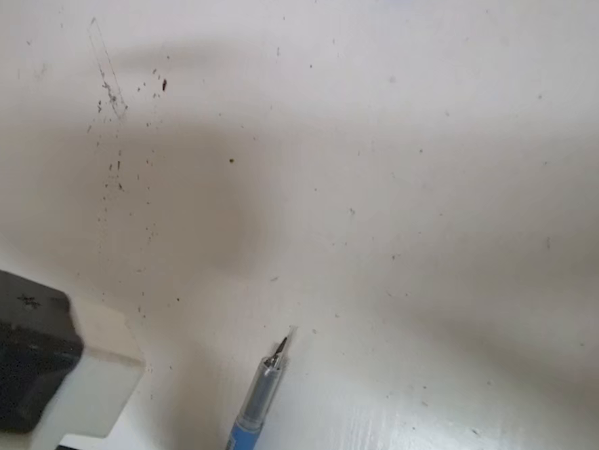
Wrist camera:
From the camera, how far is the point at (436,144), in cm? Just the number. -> 16.1
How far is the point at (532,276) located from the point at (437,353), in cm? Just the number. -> 3.9
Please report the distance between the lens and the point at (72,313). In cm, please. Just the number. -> 12.9
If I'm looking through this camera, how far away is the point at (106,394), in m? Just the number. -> 0.126
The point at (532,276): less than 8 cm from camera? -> no
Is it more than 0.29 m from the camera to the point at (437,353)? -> no
